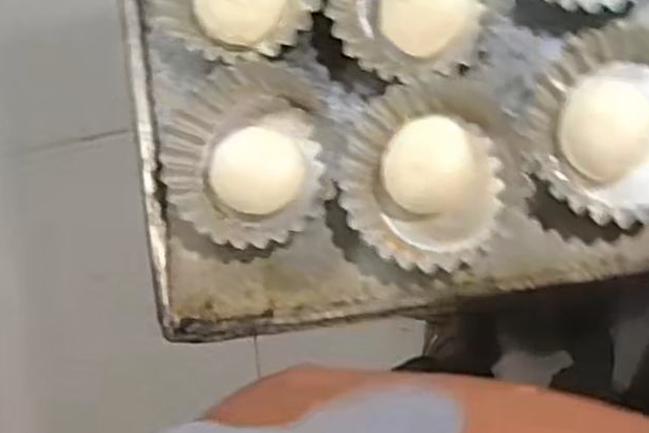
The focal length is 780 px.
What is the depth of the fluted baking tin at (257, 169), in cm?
44.5
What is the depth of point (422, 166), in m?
0.408
